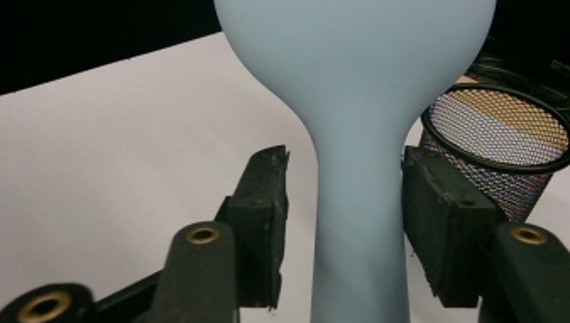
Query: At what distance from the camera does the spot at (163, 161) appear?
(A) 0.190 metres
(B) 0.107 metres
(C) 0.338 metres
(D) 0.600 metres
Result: C
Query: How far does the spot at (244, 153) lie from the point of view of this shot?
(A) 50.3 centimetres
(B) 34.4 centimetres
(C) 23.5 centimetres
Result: B
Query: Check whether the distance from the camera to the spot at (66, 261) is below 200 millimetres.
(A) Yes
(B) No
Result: B
